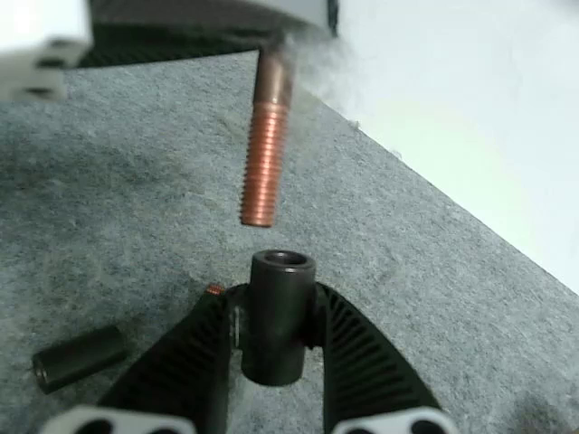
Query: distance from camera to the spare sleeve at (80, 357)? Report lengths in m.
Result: 0.180 m.
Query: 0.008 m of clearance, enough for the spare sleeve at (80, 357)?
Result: No.
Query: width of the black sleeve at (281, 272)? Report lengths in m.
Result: 0.019 m.
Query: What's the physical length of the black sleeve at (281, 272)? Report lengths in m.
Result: 0.041 m.
